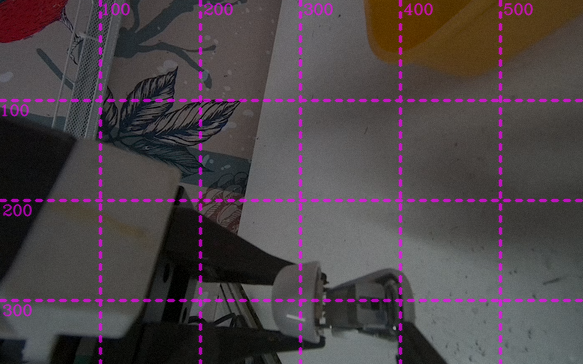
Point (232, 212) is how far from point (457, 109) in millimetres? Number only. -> 635
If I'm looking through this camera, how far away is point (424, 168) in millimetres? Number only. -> 211
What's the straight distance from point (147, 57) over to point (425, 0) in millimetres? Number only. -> 625
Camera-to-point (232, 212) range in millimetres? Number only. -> 754
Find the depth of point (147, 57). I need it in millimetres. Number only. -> 652
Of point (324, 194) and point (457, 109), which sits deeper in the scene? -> point (324, 194)
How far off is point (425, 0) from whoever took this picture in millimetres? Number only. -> 222
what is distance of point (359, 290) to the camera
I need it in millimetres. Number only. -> 105
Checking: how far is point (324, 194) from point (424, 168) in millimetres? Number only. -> 150
